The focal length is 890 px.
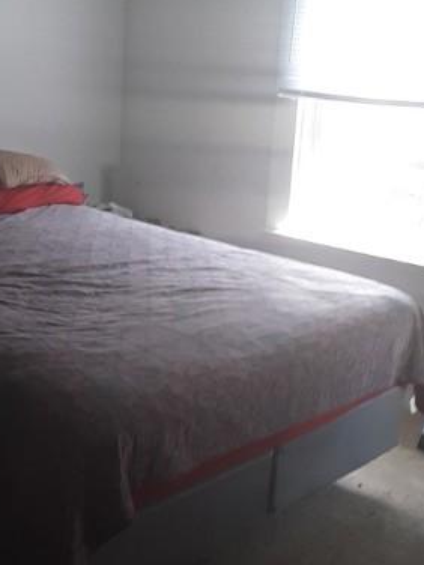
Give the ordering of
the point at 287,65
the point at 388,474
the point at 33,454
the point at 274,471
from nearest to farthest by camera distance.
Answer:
the point at 33,454 < the point at 274,471 < the point at 388,474 < the point at 287,65

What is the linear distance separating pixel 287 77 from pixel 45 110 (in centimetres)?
125

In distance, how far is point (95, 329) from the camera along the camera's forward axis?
251 cm

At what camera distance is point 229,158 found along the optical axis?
455 centimetres

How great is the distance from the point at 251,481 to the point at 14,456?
0.77 m

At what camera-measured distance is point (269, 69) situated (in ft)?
14.2

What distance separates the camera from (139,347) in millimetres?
2389

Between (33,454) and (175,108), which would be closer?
(33,454)

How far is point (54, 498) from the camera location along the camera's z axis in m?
1.95

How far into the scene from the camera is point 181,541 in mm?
2330

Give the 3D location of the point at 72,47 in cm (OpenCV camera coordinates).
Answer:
(-73, -123, 461)

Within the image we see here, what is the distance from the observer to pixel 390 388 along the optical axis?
120 inches

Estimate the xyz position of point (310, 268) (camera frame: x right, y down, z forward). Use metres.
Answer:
(0.37, -0.05, 3.40)

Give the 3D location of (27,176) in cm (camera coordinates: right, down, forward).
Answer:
(-85, -49, 404)

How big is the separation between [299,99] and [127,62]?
3.80 ft

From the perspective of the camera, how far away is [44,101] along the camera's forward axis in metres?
4.52

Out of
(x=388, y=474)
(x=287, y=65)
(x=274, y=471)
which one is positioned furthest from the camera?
(x=287, y=65)

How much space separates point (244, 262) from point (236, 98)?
136 cm

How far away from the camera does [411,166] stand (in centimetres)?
399

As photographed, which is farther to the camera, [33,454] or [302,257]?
[302,257]

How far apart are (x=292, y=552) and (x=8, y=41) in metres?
2.81

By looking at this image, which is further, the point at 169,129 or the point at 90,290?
the point at 169,129

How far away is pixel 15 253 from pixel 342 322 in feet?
4.08
